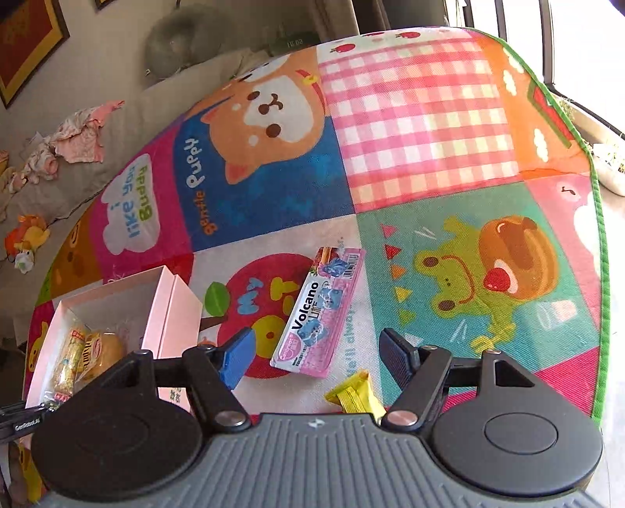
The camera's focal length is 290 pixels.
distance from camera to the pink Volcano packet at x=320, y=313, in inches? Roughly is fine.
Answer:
9 inches.
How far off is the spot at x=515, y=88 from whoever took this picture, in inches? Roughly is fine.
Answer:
9 inches.
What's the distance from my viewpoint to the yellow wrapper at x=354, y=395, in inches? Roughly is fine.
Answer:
7 inches.
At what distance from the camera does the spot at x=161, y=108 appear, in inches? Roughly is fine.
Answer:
31 inches.
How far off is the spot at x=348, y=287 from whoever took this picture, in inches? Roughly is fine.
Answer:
9 inches.
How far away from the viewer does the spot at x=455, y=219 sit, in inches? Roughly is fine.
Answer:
10 inches.
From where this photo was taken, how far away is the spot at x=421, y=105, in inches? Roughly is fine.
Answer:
10 inches.
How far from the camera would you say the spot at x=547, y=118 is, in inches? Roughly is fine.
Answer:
9 inches.
